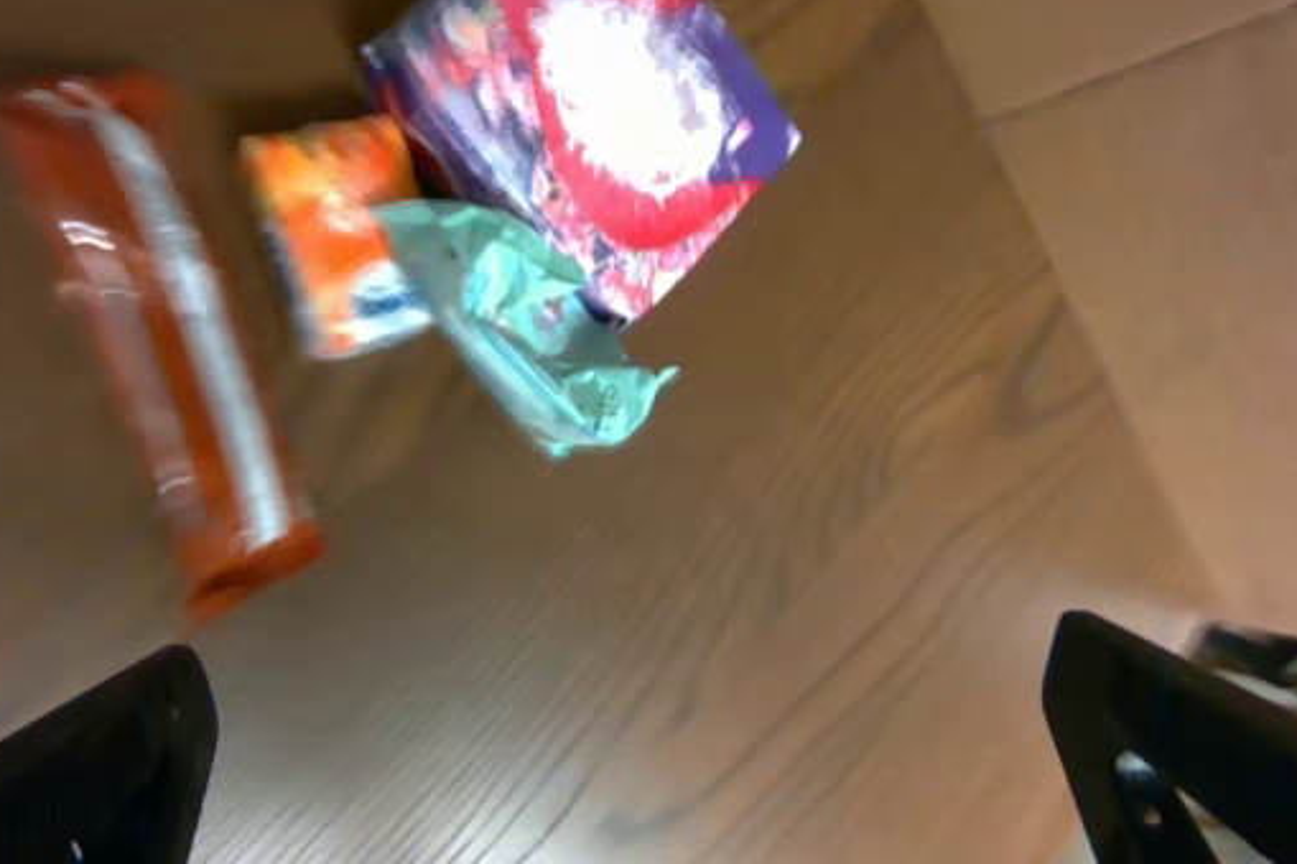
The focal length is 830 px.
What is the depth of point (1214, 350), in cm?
45.6
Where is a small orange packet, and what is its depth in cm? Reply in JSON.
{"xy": [329, 228], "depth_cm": 27.9}
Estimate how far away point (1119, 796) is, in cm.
8.3
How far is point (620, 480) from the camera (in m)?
0.362
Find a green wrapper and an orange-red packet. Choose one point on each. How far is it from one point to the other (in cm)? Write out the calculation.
Green wrapper: pixel (538, 342), depth ≈ 28.4 cm
Orange-red packet: pixel (156, 368), depth ≈ 26.2 cm
Offset across the image ≈ 12.0 cm
Depth offset = 28.4 - 26.2 = 2.2 cm
Straight-line distance = √(offset across the image² + depth offset²) = √(12.0² + 2.2²) = 12.2 cm
